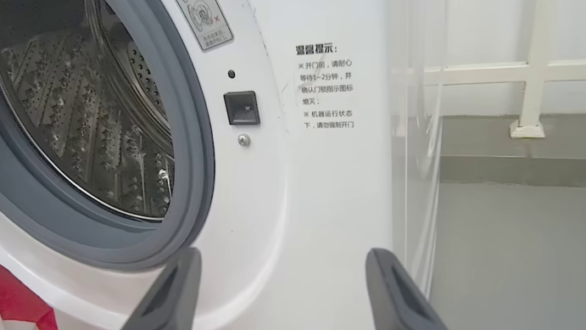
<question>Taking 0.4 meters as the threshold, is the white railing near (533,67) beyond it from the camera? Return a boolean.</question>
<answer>true</answer>
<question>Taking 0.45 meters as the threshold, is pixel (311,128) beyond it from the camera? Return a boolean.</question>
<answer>false</answer>
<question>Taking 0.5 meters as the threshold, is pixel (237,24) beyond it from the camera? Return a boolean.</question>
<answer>false</answer>
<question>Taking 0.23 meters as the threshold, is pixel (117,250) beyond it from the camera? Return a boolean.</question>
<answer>true</answer>
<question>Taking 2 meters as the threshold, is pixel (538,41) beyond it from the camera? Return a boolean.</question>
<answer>false</answer>
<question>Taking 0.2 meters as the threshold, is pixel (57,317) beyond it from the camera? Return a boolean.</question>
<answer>true</answer>
